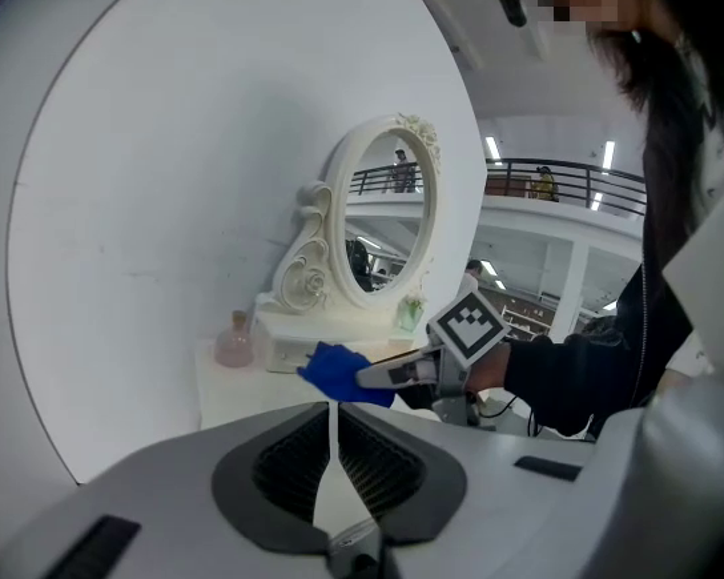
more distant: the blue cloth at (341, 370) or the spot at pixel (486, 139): The spot at pixel (486, 139)
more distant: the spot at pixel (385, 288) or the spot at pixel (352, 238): The spot at pixel (385, 288)
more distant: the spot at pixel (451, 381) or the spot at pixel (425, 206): The spot at pixel (425, 206)
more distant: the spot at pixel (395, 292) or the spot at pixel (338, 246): The spot at pixel (395, 292)
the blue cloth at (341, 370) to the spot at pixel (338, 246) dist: 0.338 metres
